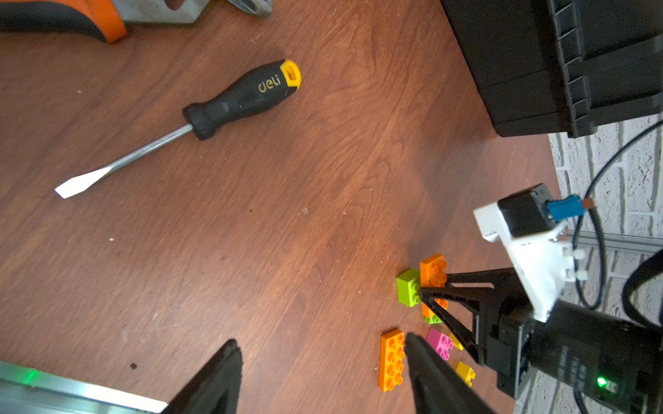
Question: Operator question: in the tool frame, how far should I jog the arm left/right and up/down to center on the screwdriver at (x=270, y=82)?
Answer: left 4.1 centimetres, up 9.0 centimetres

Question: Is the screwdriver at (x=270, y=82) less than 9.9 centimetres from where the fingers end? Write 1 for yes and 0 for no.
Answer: 0

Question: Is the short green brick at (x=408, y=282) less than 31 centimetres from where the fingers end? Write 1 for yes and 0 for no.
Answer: 1

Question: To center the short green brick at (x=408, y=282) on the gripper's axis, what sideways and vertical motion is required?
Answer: right 9.9 centimetres, down 11.1 centimetres

